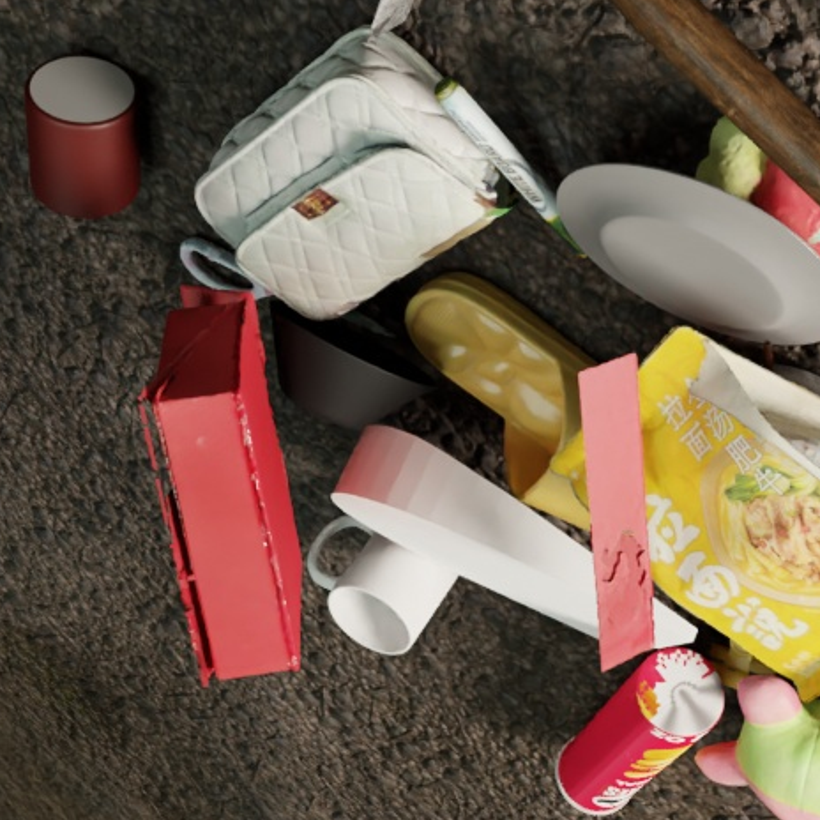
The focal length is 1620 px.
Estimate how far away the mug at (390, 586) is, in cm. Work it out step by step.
Edge pixels: (307, 551), (433, 616)
Actual size across the line of sight ≈ 11.1 cm
Size in the image = √((433 - 307)² + (616 - 551)²) = 142 px
Depth = focal length · actual size / size in the image = 1620 · 11.1 / 142 = 126.6 cm
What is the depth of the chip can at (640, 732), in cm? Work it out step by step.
Edge pixels: (568, 803), (709, 663)
Actual size across the line of sight ≈ 15.4 cm
Size in the image = √((709 - 568)² + (803 - 663)²) = 199 px
Depth = focal length · actual size / size in the image = 1620 · 15.4 / 199 = 125.4 cm
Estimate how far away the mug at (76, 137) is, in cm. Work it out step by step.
Edge pixels: (82, 55), (82, 219)
Actual size across the line of sight ≈ 11.1 cm
Size in the image = 219 - 55 = 164 px
Depth = focal length · actual size / size in the image = 1620 · 11.1 / 164 = 109.6 cm
